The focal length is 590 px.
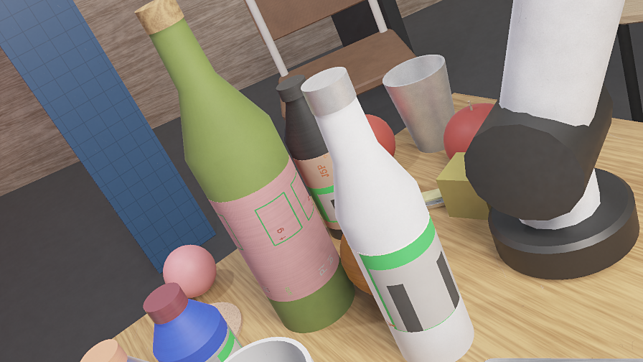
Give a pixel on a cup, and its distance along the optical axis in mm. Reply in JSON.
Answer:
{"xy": [422, 99], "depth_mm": 661}

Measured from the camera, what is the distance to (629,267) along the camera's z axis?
1.472ft

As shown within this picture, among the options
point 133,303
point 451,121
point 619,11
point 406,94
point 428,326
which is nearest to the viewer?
point 619,11

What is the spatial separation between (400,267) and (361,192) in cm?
6.0

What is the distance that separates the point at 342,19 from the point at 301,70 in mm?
885

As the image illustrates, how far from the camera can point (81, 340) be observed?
208.1 cm

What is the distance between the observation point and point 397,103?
0.68 metres

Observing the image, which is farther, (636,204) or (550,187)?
(636,204)

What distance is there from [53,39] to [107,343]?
5.592ft

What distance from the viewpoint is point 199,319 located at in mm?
441

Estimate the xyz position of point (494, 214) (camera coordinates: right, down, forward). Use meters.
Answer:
(0.148, 0.029, 0.508)

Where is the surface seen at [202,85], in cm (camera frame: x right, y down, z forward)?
(-8.8, -7.0, 43.9)

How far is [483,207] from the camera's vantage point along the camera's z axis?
0.56 meters

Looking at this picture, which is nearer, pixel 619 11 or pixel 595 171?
pixel 619 11

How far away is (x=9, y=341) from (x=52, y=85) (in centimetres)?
105.1

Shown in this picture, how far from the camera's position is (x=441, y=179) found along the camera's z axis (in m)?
0.56

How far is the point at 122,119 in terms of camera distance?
6.704 feet

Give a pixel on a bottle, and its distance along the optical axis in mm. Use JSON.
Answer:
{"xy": [251, 182], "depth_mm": 455}

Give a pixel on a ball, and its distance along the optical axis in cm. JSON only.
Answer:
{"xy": [190, 269], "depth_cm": 61.9}

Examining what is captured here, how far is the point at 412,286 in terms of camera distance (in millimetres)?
404
